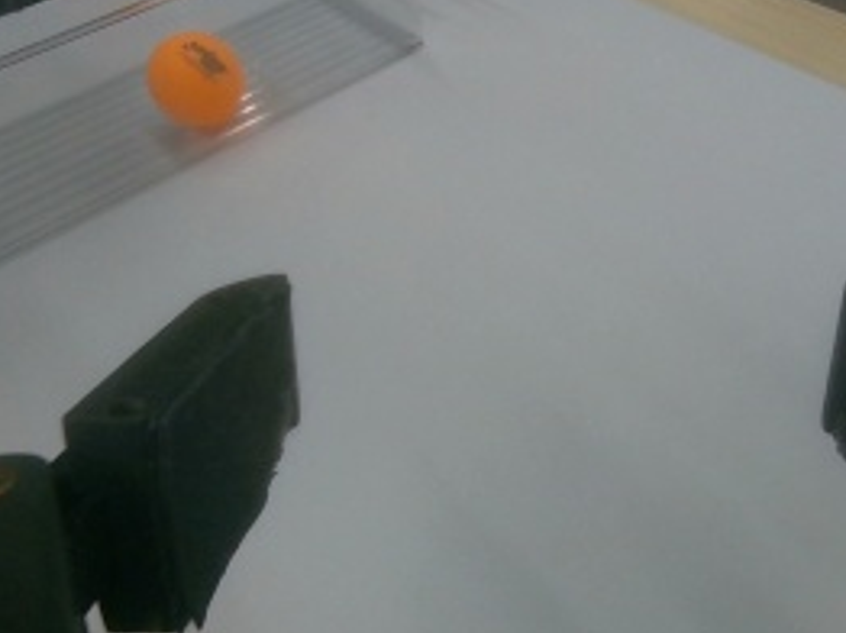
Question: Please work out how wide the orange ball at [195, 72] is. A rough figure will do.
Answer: 39 mm

